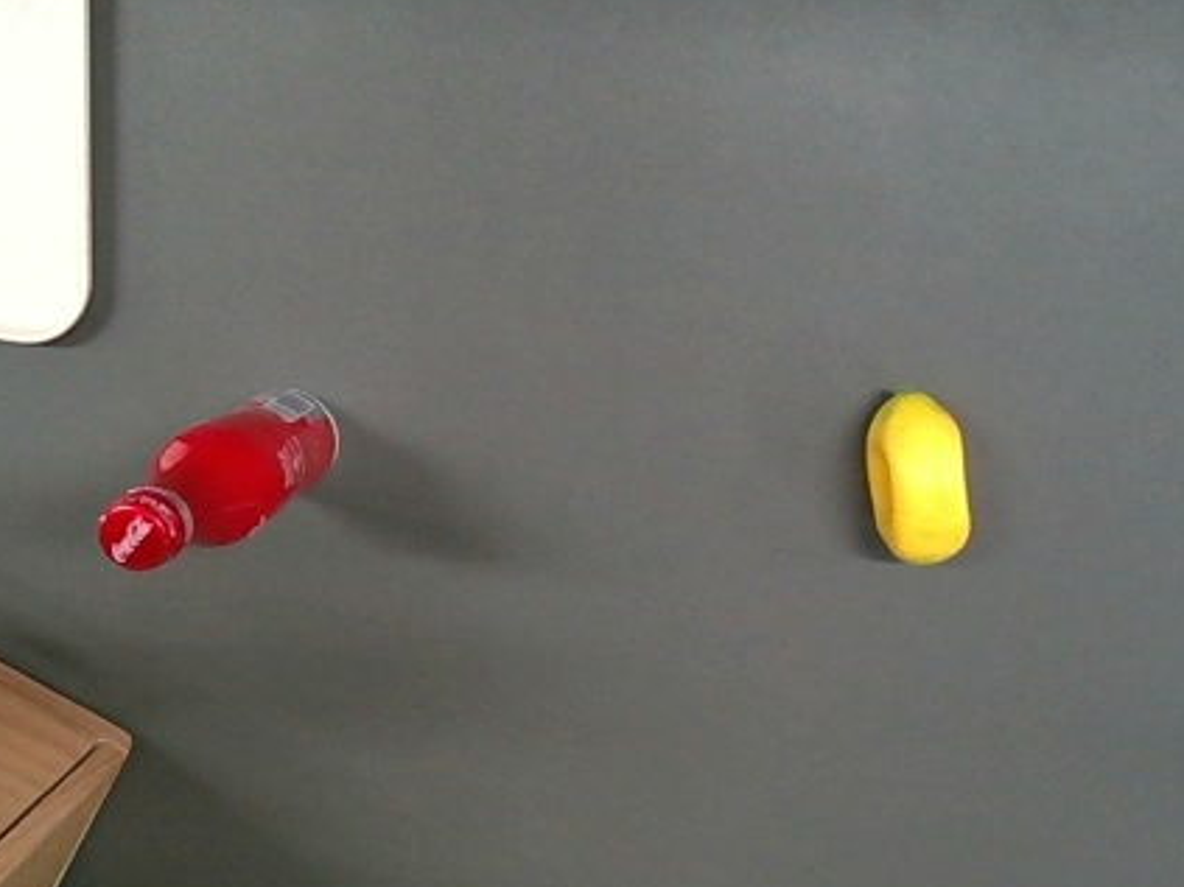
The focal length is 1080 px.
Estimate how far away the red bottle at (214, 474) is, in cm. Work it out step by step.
Physical span ≈ 5.1 cm
Opposite edges: (191, 428), (245, 536)
Span in the image = √((245 − 191)² + (536 − 428)²) = 121 px
Distance from the camera = focal length × physical span ÷ span in the image = 1080 × 5.1 ÷ 121 = 45.5 cm
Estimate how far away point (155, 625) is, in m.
0.59
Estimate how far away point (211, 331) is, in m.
0.54
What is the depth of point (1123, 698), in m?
0.59
